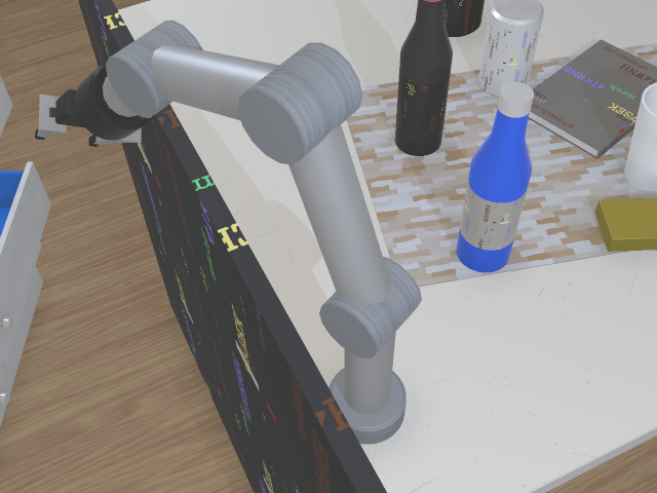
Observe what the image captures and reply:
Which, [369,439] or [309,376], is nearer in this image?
[309,376]

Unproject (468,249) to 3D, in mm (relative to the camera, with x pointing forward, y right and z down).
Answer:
(860, 153, 3)

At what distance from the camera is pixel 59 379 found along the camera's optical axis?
1706 mm

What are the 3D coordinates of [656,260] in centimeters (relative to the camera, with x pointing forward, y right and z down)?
(88.6, 36.6, 1.5)

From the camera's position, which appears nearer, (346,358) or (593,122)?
(346,358)

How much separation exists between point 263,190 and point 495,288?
30.5 cm

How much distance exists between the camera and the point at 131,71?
60.9cm

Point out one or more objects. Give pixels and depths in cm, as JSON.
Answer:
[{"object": "bottle", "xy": [497, 185], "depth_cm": 77.0}, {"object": "box", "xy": [643, 224], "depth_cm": 88.8}, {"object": "can", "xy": [509, 43], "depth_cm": 99.2}]

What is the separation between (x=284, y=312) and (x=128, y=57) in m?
0.247

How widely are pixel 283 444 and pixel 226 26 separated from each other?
0.655 m

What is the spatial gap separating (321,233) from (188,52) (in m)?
0.174

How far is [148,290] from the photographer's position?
1858 mm

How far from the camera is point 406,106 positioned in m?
0.944

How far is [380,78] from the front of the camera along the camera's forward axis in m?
1.098

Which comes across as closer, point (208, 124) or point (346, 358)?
point (346, 358)

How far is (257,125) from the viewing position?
1.683 ft

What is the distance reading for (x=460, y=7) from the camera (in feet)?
3.635

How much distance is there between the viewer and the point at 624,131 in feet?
3.278
